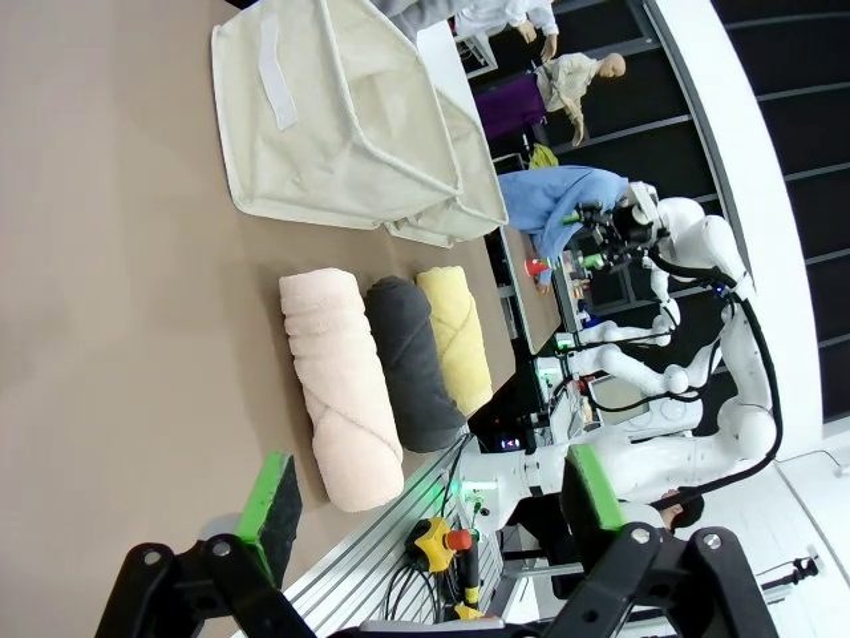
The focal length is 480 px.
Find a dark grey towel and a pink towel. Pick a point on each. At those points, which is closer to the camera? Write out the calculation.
Dark grey towel: at (429, 419), depth ≈ 53.9 cm
Pink towel: at (332, 344), depth ≈ 40.3 cm
Depths: 40.3 < 53.9
Closer to the camera: pink towel
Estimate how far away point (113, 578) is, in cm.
21.8
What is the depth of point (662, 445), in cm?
88.2
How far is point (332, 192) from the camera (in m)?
0.427
